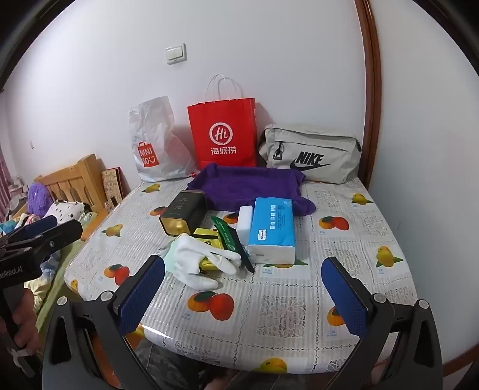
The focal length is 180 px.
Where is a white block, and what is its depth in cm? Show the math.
Pixel: (245, 223)
Edges: (240, 243), (246, 206)
Apparent span = sqrt((246 - 240)^2 + (243 - 206)^2) = 37 px
True span ≈ 8.7 cm
Depth = focal length * true span / apparent span = 180 * 8.7 / 37 = 42.3 cm
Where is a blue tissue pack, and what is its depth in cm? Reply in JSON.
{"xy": [272, 227], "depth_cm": 35.6}
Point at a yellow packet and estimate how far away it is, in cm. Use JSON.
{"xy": [210, 236], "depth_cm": 38.2}
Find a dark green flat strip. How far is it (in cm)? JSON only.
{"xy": [231, 239], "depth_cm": 39.8}
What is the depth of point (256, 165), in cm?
69.2
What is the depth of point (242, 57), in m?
0.549
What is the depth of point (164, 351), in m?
0.225
